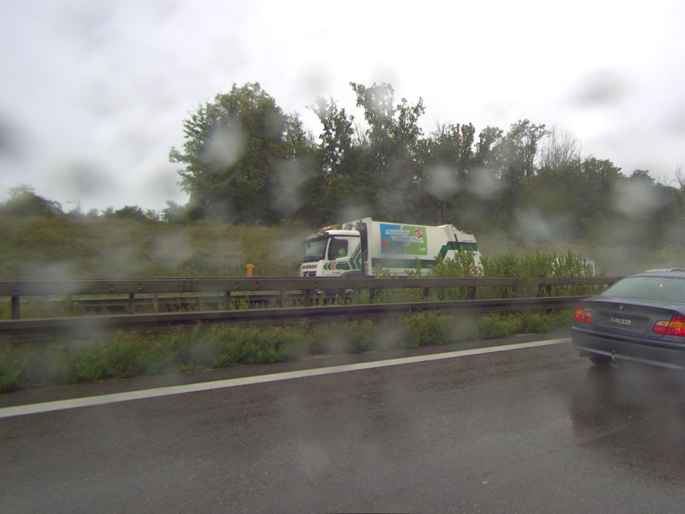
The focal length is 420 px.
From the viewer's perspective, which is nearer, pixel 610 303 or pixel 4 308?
pixel 610 303

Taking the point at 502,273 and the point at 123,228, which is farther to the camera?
the point at 123,228

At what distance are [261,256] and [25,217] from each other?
1646 cm

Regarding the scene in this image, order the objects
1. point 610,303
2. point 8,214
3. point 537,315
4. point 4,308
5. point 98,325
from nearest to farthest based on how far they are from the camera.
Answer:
point 610,303 < point 98,325 < point 4,308 < point 537,315 < point 8,214

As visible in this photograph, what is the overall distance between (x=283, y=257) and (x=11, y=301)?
93.2 feet

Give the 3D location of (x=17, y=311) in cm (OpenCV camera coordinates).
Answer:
(-484, 78, 665)

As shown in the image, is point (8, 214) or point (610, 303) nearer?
point (610, 303)

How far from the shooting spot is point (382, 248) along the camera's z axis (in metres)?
18.3

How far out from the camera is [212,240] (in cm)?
3392

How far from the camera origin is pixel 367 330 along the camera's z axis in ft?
23.8

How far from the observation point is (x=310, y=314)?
7.16 m

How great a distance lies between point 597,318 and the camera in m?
5.02

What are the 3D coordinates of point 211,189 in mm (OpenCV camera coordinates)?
(-13784, -6874, 45744)

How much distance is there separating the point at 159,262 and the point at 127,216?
901cm

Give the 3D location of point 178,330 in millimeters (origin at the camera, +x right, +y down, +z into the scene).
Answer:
(-2315, 1001, 6169)

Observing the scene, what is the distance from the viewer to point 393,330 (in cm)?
747

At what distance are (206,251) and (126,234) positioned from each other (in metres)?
5.65

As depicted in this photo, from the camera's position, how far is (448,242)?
65.2ft

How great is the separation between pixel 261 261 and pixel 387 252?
53.1 ft

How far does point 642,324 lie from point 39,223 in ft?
120

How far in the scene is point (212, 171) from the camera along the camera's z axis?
47240 mm

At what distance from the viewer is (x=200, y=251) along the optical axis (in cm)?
3188

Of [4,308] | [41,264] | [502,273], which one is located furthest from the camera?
[41,264]
